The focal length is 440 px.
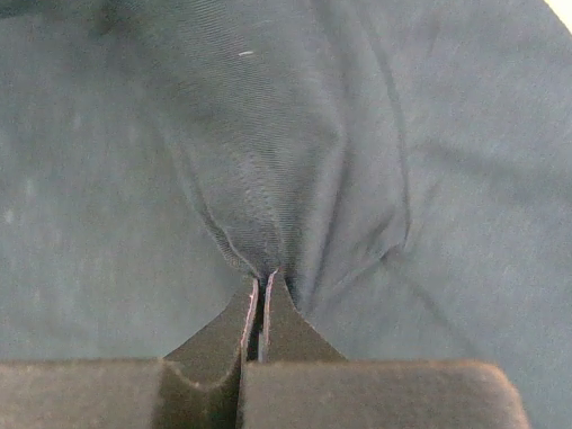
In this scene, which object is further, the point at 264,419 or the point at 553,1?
the point at 553,1

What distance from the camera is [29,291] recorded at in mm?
190

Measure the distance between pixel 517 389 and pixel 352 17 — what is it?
173 mm

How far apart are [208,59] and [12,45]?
90mm

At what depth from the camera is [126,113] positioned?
0.182 m

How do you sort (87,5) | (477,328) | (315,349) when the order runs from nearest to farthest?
1. (315,349)
2. (87,5)
3. (477,328)

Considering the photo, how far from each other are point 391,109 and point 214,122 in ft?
0.227

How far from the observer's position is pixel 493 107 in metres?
0.181

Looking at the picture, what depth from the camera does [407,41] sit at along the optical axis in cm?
17.8

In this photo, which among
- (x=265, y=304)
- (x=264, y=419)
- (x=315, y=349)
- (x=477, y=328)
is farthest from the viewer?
(x=477, y=328)

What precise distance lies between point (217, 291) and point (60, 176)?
0.270 ft

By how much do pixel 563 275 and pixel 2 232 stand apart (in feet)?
0.793

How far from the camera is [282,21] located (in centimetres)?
15.1

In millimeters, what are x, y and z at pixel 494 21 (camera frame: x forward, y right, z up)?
(177, 84, 77)

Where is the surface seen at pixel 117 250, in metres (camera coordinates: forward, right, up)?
(0.188, -0.072, -0.015)

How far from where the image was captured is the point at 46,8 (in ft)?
0.570

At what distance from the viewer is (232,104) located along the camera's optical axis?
15.5cm

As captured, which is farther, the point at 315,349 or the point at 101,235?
the point at 101,235

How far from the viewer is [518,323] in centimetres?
19.0

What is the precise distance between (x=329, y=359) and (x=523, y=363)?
6.07 inches

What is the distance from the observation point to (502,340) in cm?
19.1

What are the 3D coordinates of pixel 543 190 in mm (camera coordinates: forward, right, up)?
(184, 107, 10)

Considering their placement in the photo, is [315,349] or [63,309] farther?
[63,309]
